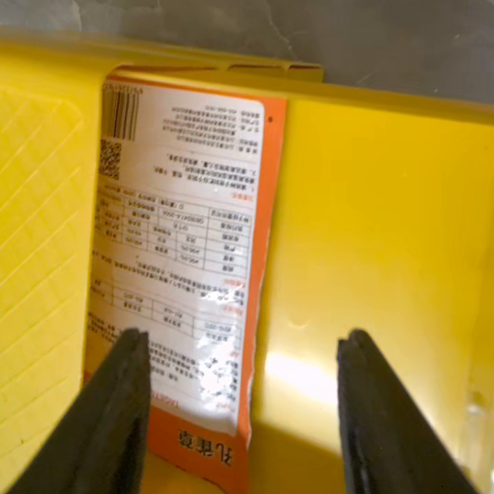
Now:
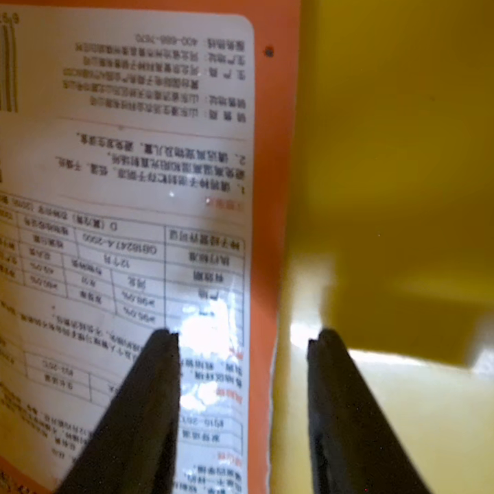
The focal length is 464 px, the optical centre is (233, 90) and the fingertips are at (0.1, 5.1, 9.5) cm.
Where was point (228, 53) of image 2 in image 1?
[251, 118]
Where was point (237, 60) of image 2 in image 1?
[255, 122]
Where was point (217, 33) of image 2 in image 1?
[246, 108]
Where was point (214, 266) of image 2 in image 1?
[234, 231]
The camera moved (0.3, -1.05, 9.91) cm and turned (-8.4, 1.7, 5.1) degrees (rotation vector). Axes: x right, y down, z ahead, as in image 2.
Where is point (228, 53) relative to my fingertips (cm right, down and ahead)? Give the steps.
Same point in image 1: (251, 118)
Lens distortion: small, but non-square pixels can throw off triangulation
Depth ≈ 8.1 cm
Right of the camera = (x - centre x) · depth / focal length = (228 - 233) · 8.1 / 464 = -0.1 cm
Down from the camera = (y - centre y) · depth / focal length = (53 - 90) · 8.1 / 464 = -0.6 cm
From the fingertips = (right, down, depth) - fingertips = (-0.1, -0.6, 8.1) - (0.1, 5.1, 9.5) = (-0.2, -5.7, -1.4) cm
Between the fingers? no
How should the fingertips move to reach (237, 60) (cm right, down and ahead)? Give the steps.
Same point in image 1: (255, 122)
Lens distortion: small
With the camera's turn undone = (255, 122) rotated by (8.4, -1.7, -5.1) degrees = (241, 52)
Parallax in y = 52 - 60 = -8 px, too small to triangulate
Depth ≈ 8.1 cm
Right of the camera = (x - centre x) · depth / focal length = (237 - 233) · 8.1 / 464 = 0.1 cm
Down from the camera = (y - centre y) · depth / focal length = (60 - 90) · 8.1 / 464 = -0.5 cm
From the fingertips = (right, down, depth) - fingertips = (0.1, -0.5, 8.1) - (0.1, 5.1, 9.5) = (0.0, -5.6, -1.4) cm
Between the fingers? no
